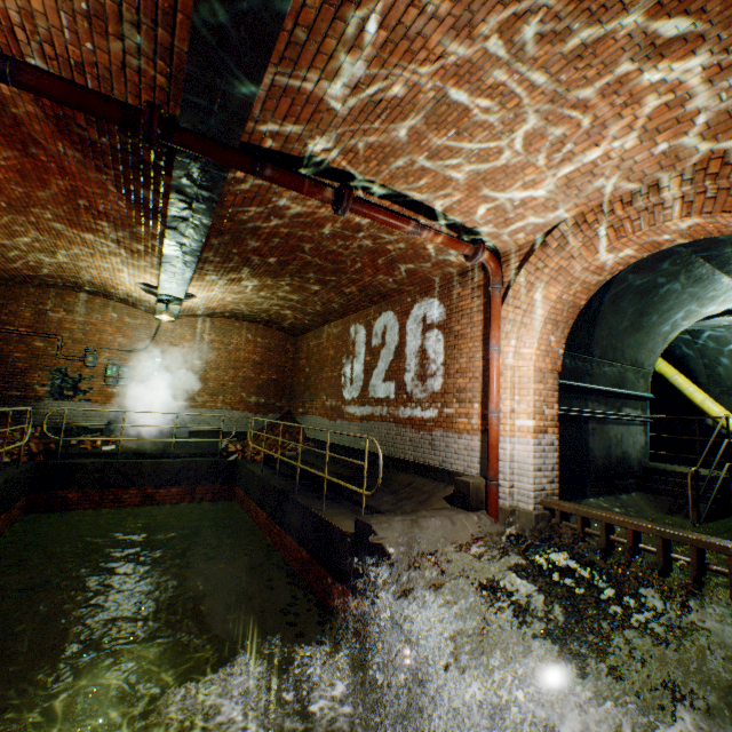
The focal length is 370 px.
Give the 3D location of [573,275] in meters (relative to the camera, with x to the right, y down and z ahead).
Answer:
(2.90, -1.27, 5.11)

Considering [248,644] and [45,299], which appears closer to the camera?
[248,644]

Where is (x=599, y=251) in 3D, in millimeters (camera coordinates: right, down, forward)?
(3090, -1519, 4836)

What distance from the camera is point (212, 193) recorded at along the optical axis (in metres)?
4.69

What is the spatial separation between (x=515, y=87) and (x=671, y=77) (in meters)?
1.31

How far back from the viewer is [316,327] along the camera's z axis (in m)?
12.8

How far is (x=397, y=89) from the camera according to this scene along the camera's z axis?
3.48 m

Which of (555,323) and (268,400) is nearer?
(555,323)

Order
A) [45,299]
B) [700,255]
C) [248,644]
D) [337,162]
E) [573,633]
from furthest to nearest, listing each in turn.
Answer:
1. [45,299]
2. [248,644]
3. [700,255]
4. [337,162]
5. [573,633]

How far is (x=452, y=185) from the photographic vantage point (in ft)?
16.4

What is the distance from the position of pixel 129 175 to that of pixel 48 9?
80.3 inches

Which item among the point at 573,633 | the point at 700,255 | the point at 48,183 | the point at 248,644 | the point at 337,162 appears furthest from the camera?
the point at 248,644

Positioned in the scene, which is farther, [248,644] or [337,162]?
[248,644]

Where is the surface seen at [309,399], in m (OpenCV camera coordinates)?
(-1.97, 1.18, 12.77)

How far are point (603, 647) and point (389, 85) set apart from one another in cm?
542

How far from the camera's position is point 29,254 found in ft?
27.5

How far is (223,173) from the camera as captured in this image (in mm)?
4258

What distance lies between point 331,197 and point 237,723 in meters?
9.65

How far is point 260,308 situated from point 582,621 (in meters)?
10.9

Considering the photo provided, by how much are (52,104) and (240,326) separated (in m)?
9.95

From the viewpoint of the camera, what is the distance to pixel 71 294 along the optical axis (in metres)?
11.2

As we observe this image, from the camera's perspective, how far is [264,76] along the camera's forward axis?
2.97 metres

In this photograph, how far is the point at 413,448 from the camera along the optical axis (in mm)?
7605
